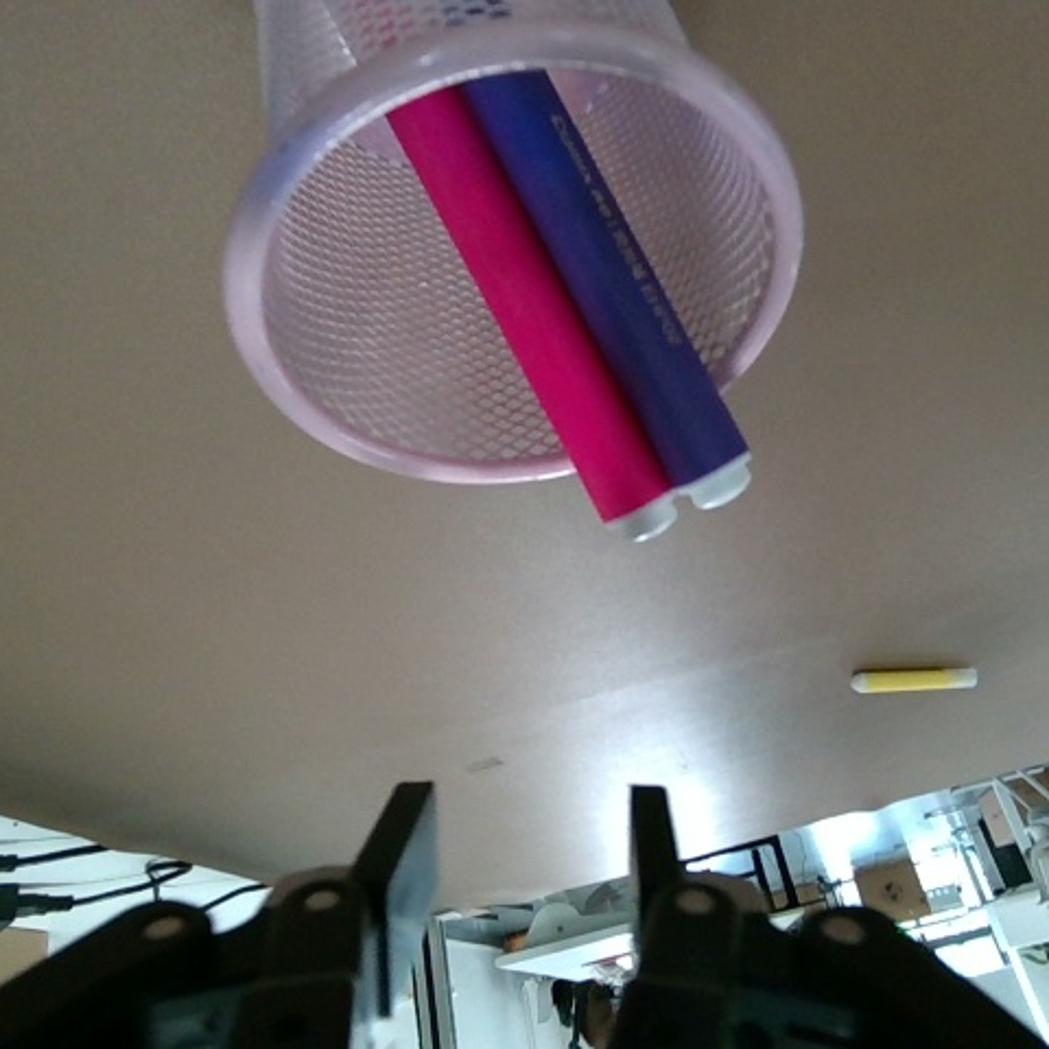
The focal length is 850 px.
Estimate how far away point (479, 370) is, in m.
0.173
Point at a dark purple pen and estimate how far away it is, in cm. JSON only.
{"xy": [619, 276], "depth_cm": 14.0}
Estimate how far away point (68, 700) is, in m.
0.419
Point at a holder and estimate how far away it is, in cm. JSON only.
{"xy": [304, 359], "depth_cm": 14.5}
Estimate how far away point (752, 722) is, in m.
0.706
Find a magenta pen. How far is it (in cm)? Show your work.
Pixel: (532, 309)
Edge pixels: (497, 322), (565, 286)
Size in the image = √((565 − 497)² + (322 − 286)²) = 77 px
Physical size ≈ 1.3 cm
Depth = focal length × physical size ÷ size in the image = 850 × 1.3 ÷ 77 = 14.4 cm
